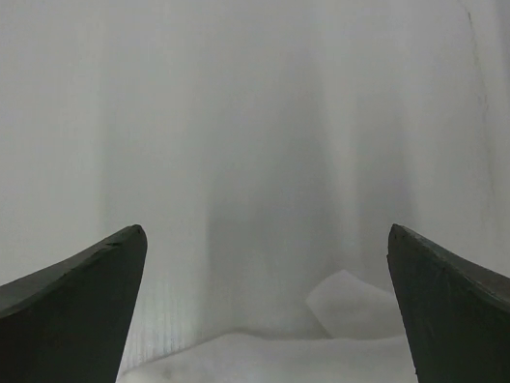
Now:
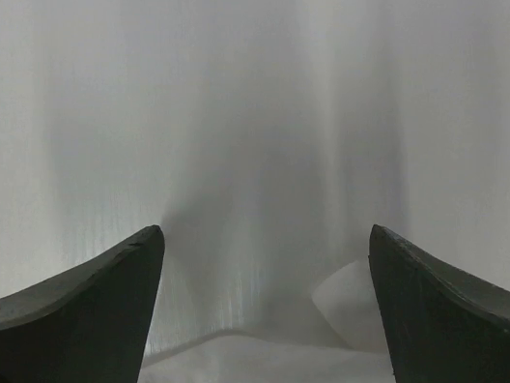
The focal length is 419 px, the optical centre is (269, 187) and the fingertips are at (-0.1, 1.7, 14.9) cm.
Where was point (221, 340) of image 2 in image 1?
[227, 337]
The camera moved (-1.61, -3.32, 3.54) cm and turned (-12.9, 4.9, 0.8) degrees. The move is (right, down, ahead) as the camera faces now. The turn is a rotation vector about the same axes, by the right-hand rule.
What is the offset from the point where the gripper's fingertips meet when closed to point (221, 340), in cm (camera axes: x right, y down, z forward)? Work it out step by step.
Same point in image 1: (227, 337)
Lens distortion: small
Without the rotation = (227, 337) rotated by (12.9, -4.9, -0.8) degrees = (195, 239)
Shift in y = 239 - 340 = -101 px
Pixels from centre = 239 - 187 = 52 px
Depth = (focal length * move down - pixels from centre * move ahead) / shift = (419 * (-3.32) - 52 * 3.54) / (-101) = (-1391.08 - 184.08) / (-101) = -1575.16 / (-101) = 15.6 cm
Right of the camera = (x - centre x) * depth / focal length = (221 - 269) * 15.6 / 419 = -1.8 cm
Down from the camera = (y - centre y) * depth / focal length = (340 - 187) * 15.6 / 419 = 5.7 cm
Offset = (right, down, depth) - fingertips = (-1.8, 5.7, 15.6) - (-0.1, 1.7, 14.9) = (-1.7, 4.0, 0.7) cm
Between the fingers? no
